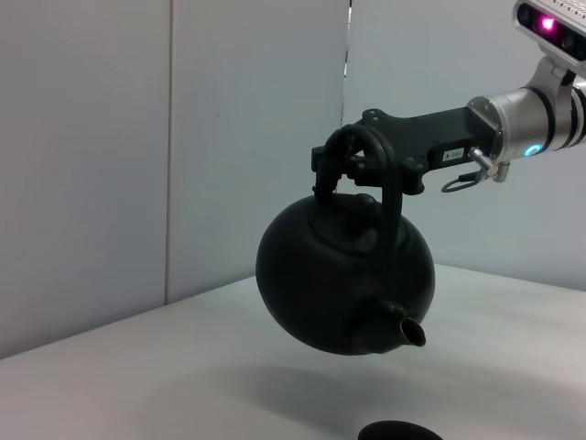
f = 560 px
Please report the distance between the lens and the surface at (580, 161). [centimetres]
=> Its depth is about 76.0 cm.
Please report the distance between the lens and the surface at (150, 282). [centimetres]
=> Its depth is about 59.7 cm.
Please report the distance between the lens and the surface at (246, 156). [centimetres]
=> Its depth is about 70.7 cm.
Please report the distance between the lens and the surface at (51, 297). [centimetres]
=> Its depth is about 49.7 cm.
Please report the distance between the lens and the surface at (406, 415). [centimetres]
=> Its depth is about 40.5 cm.
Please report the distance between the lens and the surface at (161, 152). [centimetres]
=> Its depth is about 58.1 cm.
